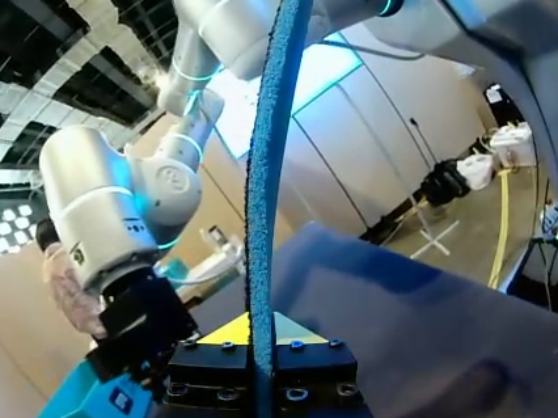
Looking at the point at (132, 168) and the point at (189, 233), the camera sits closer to the point at (132, 168).
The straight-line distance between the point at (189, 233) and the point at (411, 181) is 1.99m.
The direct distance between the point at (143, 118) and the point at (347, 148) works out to 5.15m.
